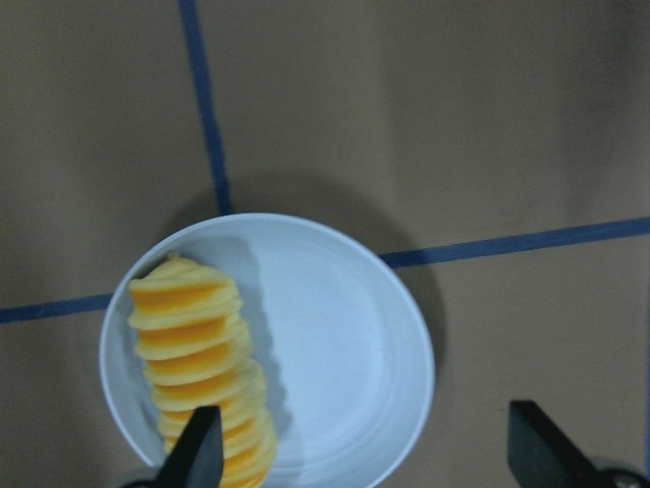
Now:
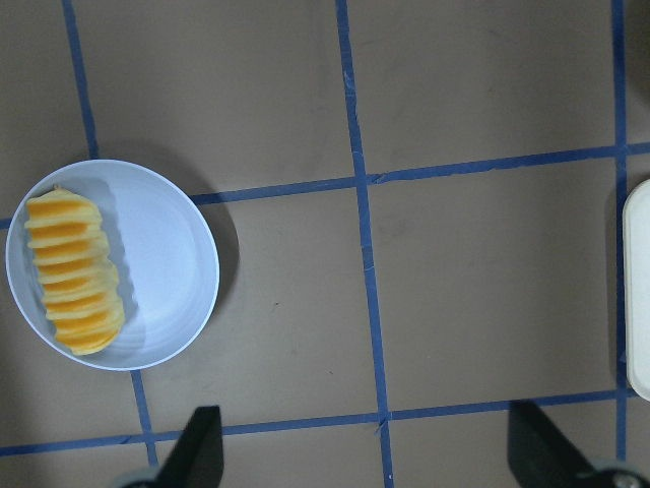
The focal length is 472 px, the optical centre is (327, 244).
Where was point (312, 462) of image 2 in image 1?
out of view
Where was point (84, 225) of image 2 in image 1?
[222, 319]
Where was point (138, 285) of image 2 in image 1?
[294, 389]
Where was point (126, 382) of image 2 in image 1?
out of view
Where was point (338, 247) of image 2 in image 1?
[615, 327]
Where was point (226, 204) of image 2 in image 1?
[433, 267]
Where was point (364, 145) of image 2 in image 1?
out of view
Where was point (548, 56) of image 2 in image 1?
out of view
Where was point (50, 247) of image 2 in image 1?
[173, 358]
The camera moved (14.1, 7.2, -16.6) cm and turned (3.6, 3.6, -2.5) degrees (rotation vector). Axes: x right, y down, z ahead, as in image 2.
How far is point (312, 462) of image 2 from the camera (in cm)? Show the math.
Same point in image 1: out of view, so can't triangulate
Depth ≈ 49.3 cm
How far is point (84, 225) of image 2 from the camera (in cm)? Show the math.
Same point in image 1: (222, 319)
Lens distortion: small
With the camera's turn undone = (222, 319) rotated by (-3.6, -3.6, 2.5) degrees = (185, 346)
Disparity in y = 346 - 225 = 121 px
Pixels from centre = 346 - 244 = 102 px
Depth = (focal length * move down - pixels from centre * move ahead) / disparity = (472 * 7.2 - 102 * (-16.6)) / 121 = (3398.4 - (-1693.2)) / 121 = 5091.6 / 121 = 42.1 cm
